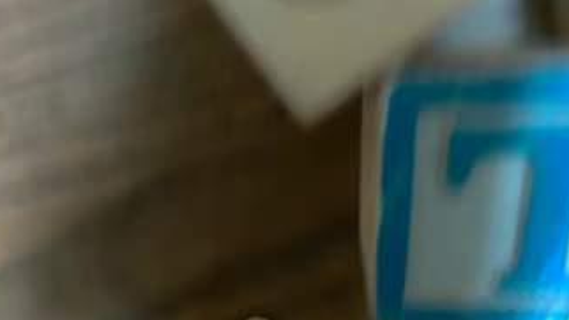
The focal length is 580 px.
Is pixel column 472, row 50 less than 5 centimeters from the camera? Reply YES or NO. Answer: NO
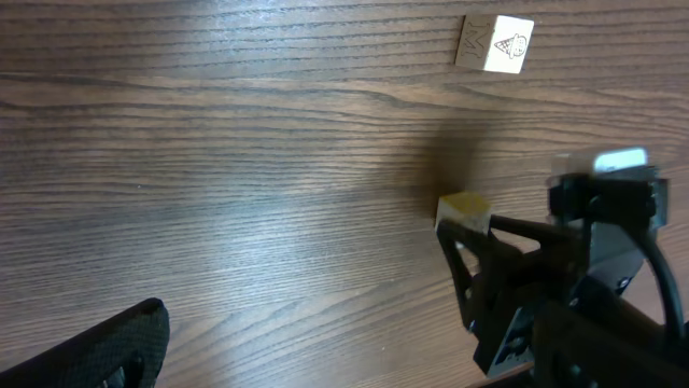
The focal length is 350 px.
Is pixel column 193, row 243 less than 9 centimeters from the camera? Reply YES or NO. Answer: NO
